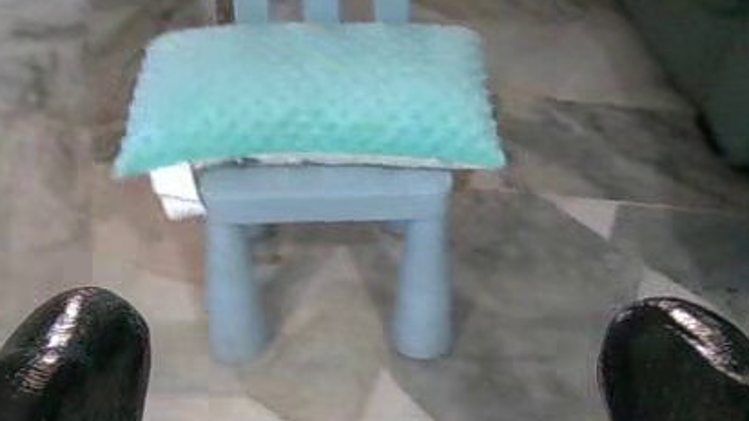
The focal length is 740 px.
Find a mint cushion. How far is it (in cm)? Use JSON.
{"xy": [390, 95], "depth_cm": 78.1}
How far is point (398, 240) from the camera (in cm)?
112.6
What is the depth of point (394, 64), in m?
0.813
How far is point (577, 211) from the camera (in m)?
1.180
